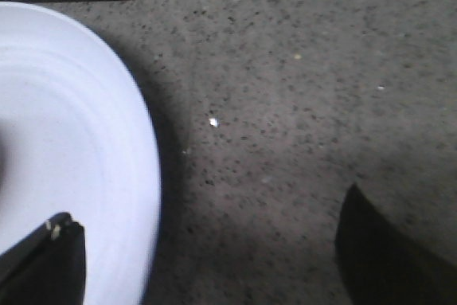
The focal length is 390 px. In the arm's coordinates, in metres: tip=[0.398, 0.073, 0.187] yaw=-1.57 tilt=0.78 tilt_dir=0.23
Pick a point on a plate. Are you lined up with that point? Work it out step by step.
Plate: pixel (51, 105)
Where the gripper would land if it went straight down: (243, 257)
Error right in the image: about -0.102 m
Error up in the image: about 0.083 m
Image right, in the arm's axes = (cos(yaw), sin(yaw)) = (cos(-1.57), sin(-1.57)) = (0.001, -1.000)
Image up, in the arm's axes = (-sin(yaw), cos(yaw)) = (1.000, 0.001)
Move = error right * image right + error up * image up = -0.102 * (0.001, -1.000) + 0.083 * (1.000, 0.001) = (0.083, 0.102) m
Goal = tip + move = (0.398, 0.073) + (0.083, 0.102) = (0.481, 0.175) m
Distance to move = sqrt(0.083^2 + 0.102^2) = 0.132 m
Lined up (within 0.02 m)? 0.132 >= 0.02, so no
